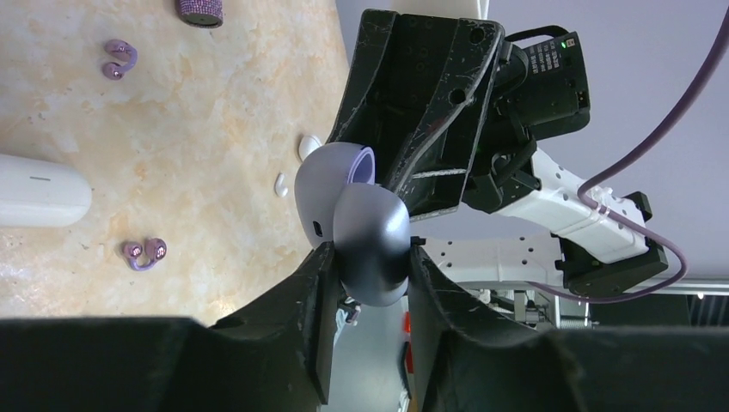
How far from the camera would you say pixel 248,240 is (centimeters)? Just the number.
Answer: 42.1
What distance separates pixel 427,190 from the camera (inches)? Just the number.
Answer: 8.0
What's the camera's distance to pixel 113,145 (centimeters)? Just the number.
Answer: 27.7
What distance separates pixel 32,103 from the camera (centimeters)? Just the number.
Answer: 23.0
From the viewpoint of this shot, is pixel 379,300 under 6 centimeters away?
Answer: No
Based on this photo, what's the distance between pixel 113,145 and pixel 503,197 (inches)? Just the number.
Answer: 12.8
